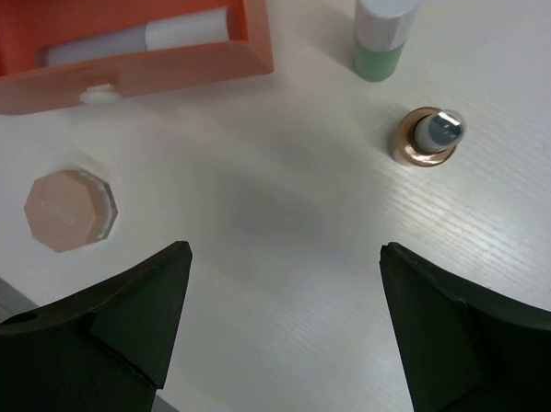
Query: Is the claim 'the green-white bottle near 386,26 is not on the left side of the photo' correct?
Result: Yes
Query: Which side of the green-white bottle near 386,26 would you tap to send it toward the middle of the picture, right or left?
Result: Right
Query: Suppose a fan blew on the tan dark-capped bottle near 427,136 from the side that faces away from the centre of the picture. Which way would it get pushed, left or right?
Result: Left
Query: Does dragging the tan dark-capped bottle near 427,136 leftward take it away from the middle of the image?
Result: No
